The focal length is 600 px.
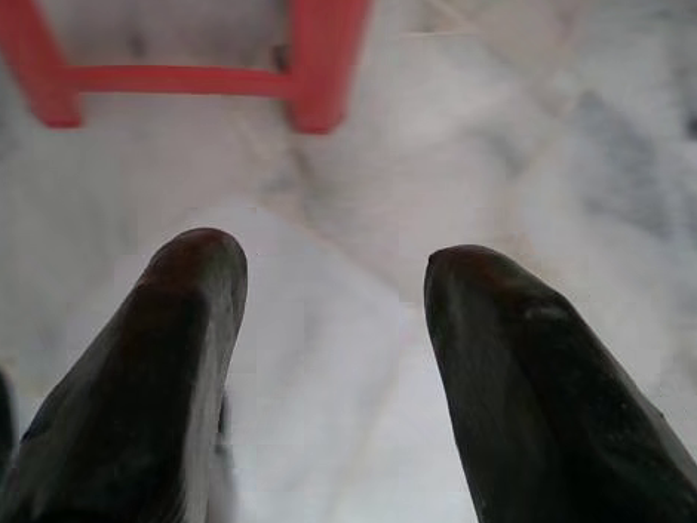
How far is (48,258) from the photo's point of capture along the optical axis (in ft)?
2.002

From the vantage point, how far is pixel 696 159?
31.50 inches

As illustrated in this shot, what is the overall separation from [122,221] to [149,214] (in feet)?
0.096

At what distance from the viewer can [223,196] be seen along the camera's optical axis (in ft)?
2.121

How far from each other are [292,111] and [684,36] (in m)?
0.585

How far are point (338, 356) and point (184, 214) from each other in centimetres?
23.0

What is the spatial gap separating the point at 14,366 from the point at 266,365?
0.861 ft

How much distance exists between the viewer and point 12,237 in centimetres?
60.4

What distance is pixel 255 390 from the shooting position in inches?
25.45

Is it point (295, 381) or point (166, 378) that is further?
point (295, 381)

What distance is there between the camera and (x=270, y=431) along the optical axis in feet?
2.126

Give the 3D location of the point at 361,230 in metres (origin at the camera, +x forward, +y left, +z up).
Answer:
(0.674, -0.013, 0.036)

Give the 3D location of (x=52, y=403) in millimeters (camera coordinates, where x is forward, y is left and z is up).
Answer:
(59, 30, -14)

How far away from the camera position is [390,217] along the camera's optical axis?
0.681 m

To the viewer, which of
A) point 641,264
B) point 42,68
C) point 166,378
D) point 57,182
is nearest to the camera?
point 166,378

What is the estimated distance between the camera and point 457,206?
69.6cm

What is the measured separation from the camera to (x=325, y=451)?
0.659 m

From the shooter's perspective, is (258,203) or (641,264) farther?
(641,264)

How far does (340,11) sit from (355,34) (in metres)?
0.055

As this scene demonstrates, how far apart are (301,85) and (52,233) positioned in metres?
0.312

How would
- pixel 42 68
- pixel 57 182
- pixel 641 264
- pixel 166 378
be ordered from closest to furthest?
pixel 166 378, pixel 42 68, pixel 57 182, pixel 641 264

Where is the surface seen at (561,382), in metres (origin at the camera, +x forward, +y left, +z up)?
(0.064, -0.022, -0.012)

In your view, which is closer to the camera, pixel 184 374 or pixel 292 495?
pixel 184 374
